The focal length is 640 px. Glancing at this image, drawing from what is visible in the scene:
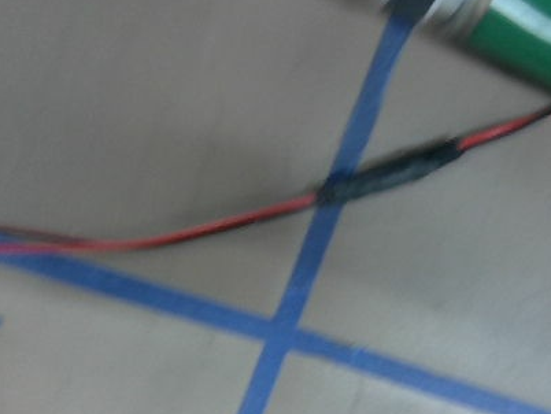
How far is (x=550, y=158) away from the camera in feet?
0.838

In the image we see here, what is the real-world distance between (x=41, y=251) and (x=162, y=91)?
7.4 centimetres

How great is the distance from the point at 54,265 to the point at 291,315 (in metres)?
0.092

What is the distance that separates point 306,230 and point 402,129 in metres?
0.054

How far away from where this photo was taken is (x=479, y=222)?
0.844 ft

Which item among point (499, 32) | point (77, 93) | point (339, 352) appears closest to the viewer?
point (499, 32)

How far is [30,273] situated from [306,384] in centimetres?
11.5

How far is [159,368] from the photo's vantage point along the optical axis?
24.8 cm

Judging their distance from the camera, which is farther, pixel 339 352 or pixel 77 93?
pixel 339 352

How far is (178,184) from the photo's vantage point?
242 mm

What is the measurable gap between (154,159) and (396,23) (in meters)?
0.104

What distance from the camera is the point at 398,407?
264mm

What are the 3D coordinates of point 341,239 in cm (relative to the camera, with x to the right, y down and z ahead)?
(2.6, 1.3, 25.2)

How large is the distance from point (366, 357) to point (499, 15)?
14.2cm

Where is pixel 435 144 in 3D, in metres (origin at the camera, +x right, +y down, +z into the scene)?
(0.063, -0.025, 0.249)

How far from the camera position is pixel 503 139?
9.91 inches

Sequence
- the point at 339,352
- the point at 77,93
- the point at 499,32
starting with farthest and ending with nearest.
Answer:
the point at 339,352, the point at 77,93, the point at 499,32

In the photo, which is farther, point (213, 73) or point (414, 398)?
point (414, 398)

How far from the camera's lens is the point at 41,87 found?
0.232 metres

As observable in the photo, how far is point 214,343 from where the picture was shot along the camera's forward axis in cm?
25.0

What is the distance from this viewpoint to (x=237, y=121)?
0.242m

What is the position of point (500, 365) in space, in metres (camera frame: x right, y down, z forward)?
(0.098, 0.069, 0.268)
